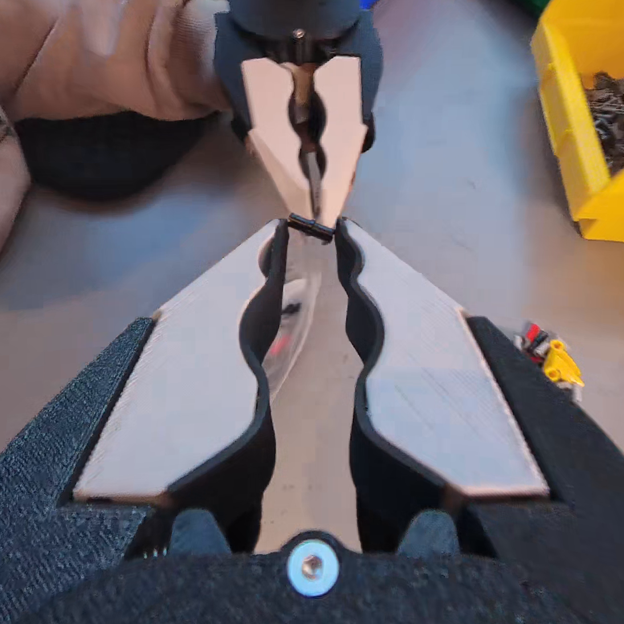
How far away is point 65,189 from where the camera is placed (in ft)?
1.115

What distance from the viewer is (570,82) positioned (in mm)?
318

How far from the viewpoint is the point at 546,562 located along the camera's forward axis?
59 mm

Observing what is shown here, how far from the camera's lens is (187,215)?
33.8cm

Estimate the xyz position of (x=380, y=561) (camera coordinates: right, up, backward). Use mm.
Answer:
(8, -28, -56)

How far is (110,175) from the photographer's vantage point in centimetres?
33.2

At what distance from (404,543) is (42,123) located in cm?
41.3

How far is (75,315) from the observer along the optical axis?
302 millimetres

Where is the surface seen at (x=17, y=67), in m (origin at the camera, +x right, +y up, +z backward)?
(-0.218, 0.183, -0.327)

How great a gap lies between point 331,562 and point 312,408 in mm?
215

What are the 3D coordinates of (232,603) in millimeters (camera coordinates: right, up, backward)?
(-8, -30, -52)

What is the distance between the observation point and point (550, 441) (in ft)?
0.235

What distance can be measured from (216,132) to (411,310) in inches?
13.30

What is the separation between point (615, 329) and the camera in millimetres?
285

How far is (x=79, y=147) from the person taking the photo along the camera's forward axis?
13.50 inches

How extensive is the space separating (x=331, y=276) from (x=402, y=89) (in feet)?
0.694
